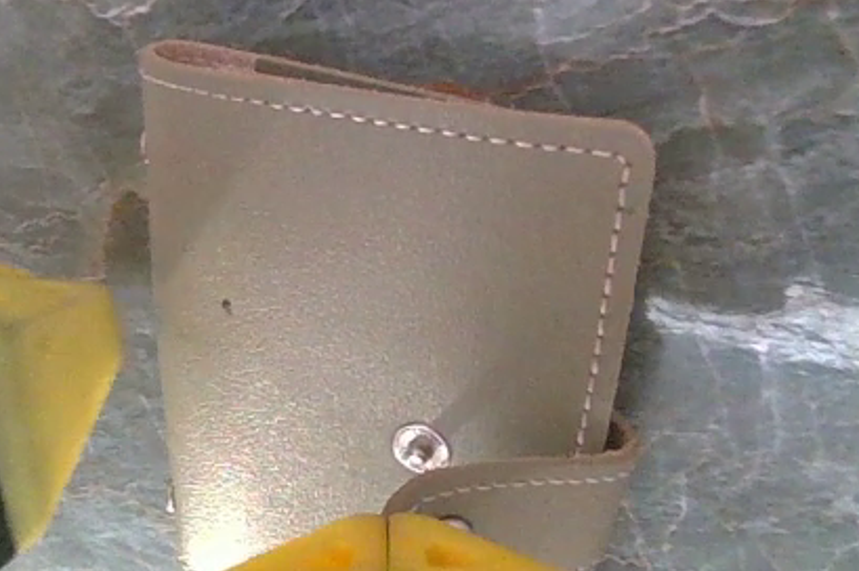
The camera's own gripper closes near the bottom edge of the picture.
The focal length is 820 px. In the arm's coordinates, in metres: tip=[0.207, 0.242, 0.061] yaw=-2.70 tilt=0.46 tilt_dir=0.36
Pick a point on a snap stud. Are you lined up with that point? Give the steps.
Snap stud: pixel (423, 437)
Where the gripper would land: (438, 485)
Gap right in the picture ≈ -0.008 m
Gap up in the picture ≈ -0.003 m
Picture right, in the arm's axes = (cos(yaw), sin(yaw)) = (cos(-2.70), sin(-2.70)) = (-0.904, -0.427)
Picture up, in the arm's axes = (-sin(yaw), cos(yaw)) = (0.427, -0.904)
Move = gap right * picture right + gap up * picture up = -0.008 * (-0.904, -0.427) + (-0.003) * (0.427, -0.904) = (0.006, 0.006) m
Goal = tip + move = (0.207, 0.242) + (0.006, 0.006) = (0.213, 0.248) m
Length of the move = sqrt(0.006^2 + 0.006^2) = 0.008 m
Lined up (within 0.02 m)? 0.008 < 0.02, so yes
